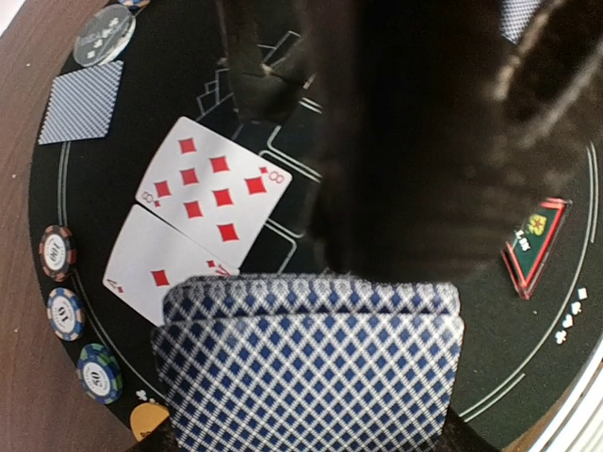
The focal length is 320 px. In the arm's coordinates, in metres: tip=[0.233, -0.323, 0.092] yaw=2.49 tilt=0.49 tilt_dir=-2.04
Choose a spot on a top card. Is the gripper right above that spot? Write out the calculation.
Top card: pixel (210, 187)
Spot straight below the gripper: (326, 337)
Gap right in the picture: about -0.067 m
Gap up in the picture: about 0.085 m
Picture right, in the arm's axes = (cos(yaw), sin(yaw)) = (cos(2.49), sin(2.49)) = (-0.795, 0.606)
Picture up, in the arm's axes = (-sin(yaw), cos(yaw)) = (-0.606, -0.795)
Move = gap right * picture right + gap up * picture up = -0.067 * (-0.795, 0.606) + 0.085 * (-0.606, -0.795) = (0.002, -0.108) m
New position = tip + move = (0.233, -0.323) + (0.002, -0.108) = (0.235, -0.431) m
Distance to move = sqrt(0.002^2 + (-0.108)^2) = 0.108 m
Lined up (within 0.02 m)? 0.108 >= 0.02, so no
